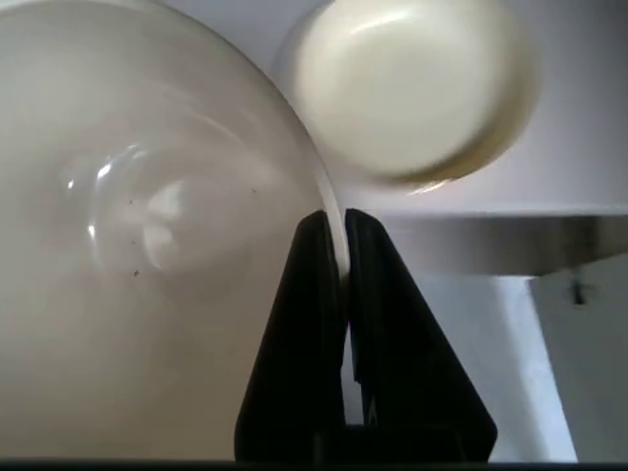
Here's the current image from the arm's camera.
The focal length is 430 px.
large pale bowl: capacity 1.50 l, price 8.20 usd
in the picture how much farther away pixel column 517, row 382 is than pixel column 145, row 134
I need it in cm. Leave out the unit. 43.7
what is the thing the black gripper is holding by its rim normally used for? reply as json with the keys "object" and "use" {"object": "bowl", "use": "holding or serving food"}
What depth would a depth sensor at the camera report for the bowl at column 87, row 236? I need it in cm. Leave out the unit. 18.4
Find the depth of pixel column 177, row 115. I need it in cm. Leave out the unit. 16.5
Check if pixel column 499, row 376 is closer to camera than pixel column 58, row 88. No
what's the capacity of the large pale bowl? the large pale bowl's capacity is 1.50 l.
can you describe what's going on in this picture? a black two-fingered gripper has its fingers on either side of the rim of a large, pale, shiny bowl on the left. a smaller cream-coloured round dish sits on a light surface at the top right. below that surface's edge there's a greyish area that's blurry and hard to make out.
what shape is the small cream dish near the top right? it's round.
